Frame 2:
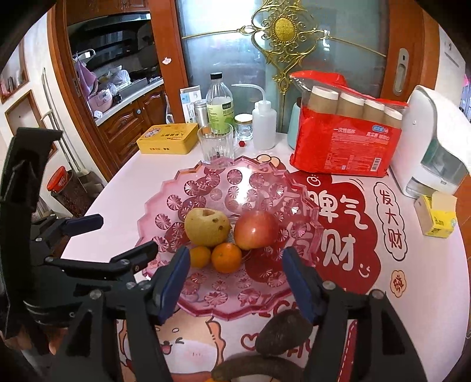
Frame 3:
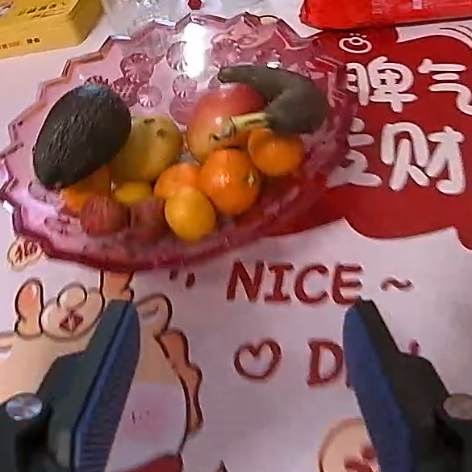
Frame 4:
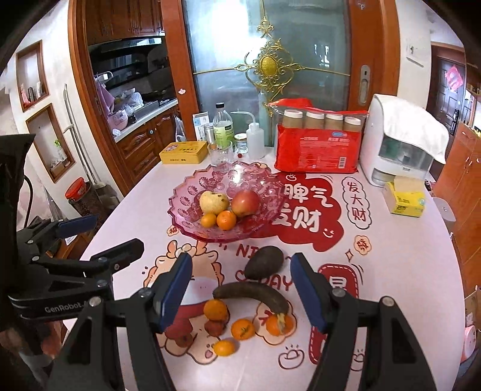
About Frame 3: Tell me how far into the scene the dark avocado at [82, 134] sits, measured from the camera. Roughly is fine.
The dark avocado at [82, 134] appears at a camera distance of 307 millimetres.
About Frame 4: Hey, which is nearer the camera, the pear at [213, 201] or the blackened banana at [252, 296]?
Of the pear at [213, 201] and the blackened banana at [252, 296], the camera is closer to the blackened banana.
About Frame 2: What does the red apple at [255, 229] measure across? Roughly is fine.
To grasp the red apple at [255, 229], the gripper must open about 66 millimetres.
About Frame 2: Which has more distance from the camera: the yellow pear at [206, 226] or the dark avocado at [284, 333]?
Seen from the camera, of the dark avocado at [284, 333] and the yellow pear at [206, 226] the further one is the yellow pear.
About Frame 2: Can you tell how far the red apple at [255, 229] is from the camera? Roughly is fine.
The red apple at [255, 229] is at a depth of 248 millimetres.
